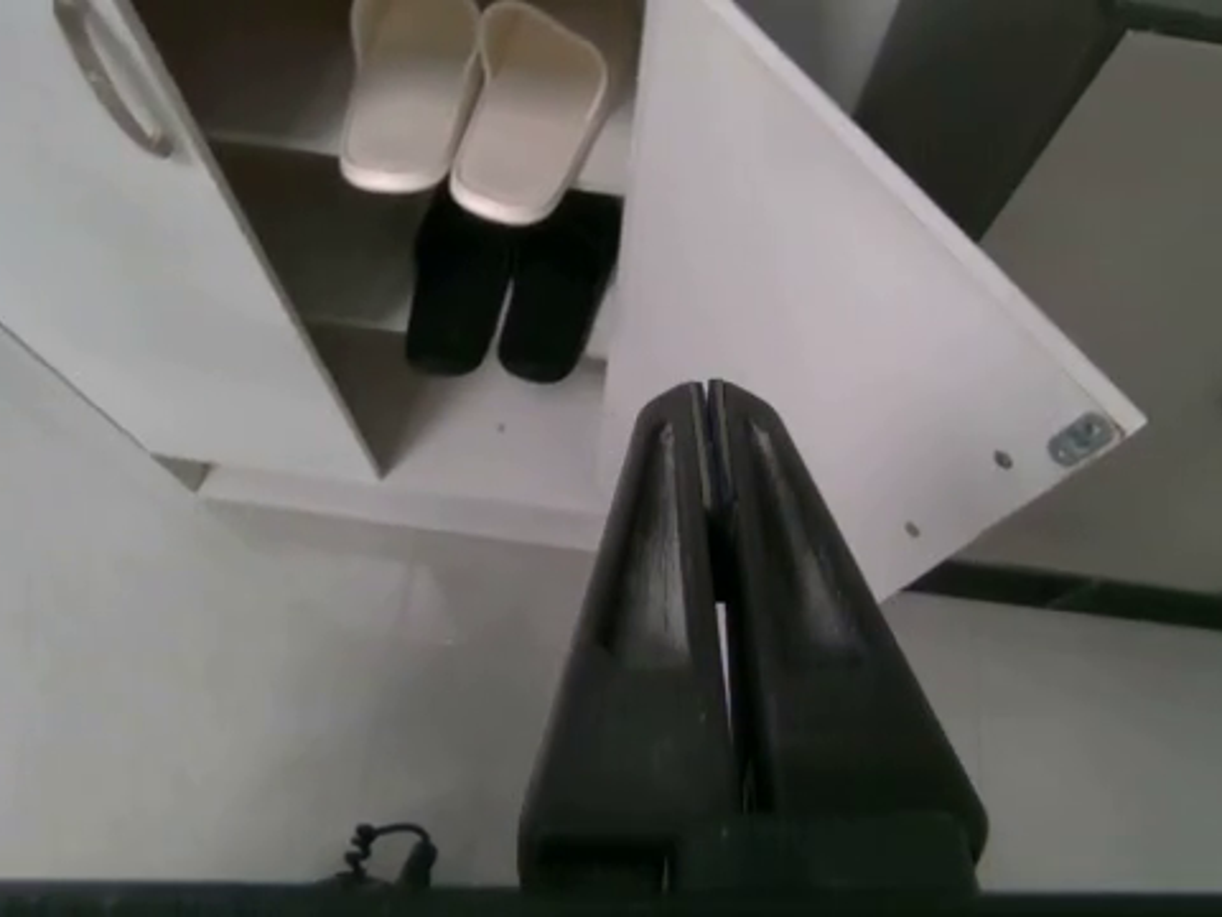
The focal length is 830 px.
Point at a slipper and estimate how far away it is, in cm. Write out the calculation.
Location: (416, 80)
Edges: (352, 90), (472, 100)
Size in pixels = √((472 − 352)² + (100 − 90)²) = 120 px
Actual size ≈ 8.3 cm
Distance from the camera = focal length × actual size ÷ size in pixels = 830 × 8.3 ÷ 120 = 57.4 cm
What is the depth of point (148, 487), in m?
1.047
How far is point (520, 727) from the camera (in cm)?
97.8
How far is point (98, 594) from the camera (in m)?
0.998
